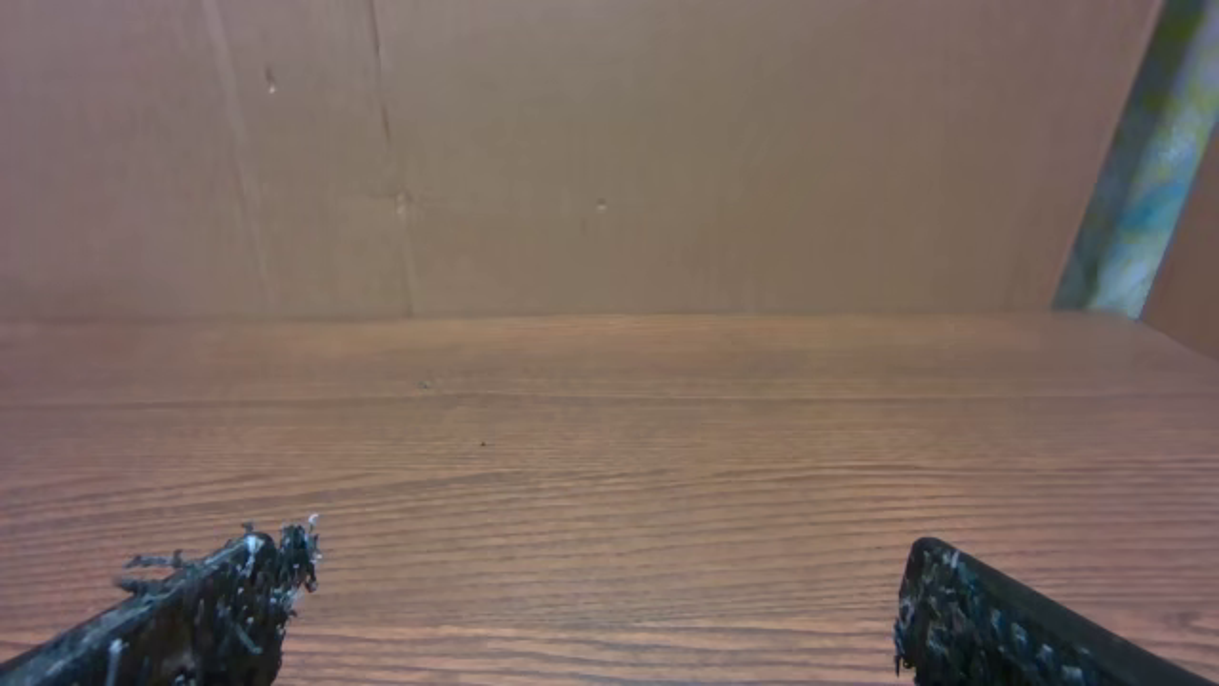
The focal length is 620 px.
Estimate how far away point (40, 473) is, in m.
0.407
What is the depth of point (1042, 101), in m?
0.559
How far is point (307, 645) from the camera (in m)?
0.291
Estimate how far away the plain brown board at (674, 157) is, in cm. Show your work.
Physical size: about 66.6 cm
Edge pixels: (397, 157), (1101, 157)
Apparent size = 1101 - 397 = 704 px
Depth = focal length * physical size / apparent size = 620 * 66.6 / 704 = 58.7 cm
